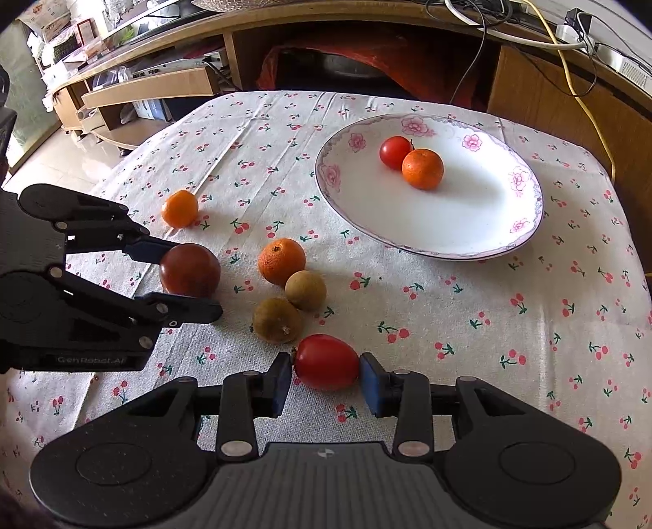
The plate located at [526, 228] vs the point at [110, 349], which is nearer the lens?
The point at [110, 349]
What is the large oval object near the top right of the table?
It is a plate with a pink flower pattern around its rim.
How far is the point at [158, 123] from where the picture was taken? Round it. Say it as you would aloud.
Seventy centimetres
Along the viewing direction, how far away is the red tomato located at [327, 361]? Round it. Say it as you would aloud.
Thirteen centimetres
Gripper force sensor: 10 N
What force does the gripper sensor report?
10 N
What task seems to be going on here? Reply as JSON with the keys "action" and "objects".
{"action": "picking up and moving", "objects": "fruit and tomatoes"}
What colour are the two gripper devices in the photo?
Black
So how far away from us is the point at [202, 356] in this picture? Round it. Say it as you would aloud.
Eighteen centimetres
